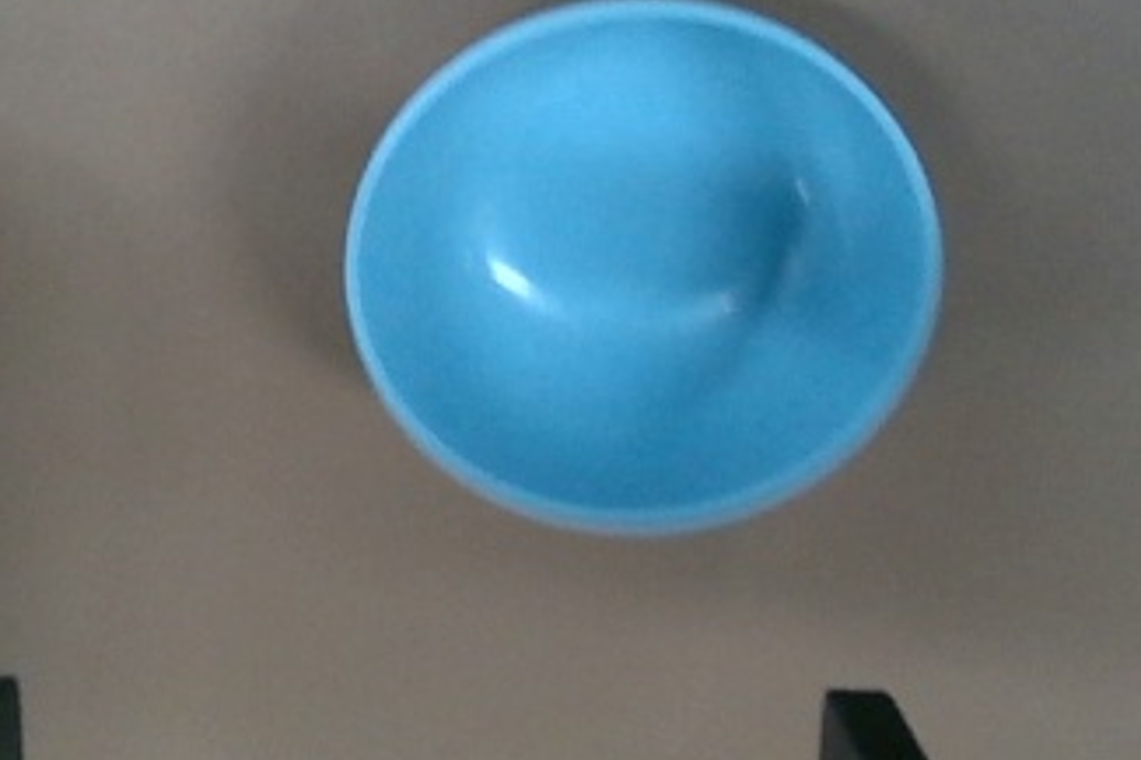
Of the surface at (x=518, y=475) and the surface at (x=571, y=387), the surface at (x=571, y=387) is lower.
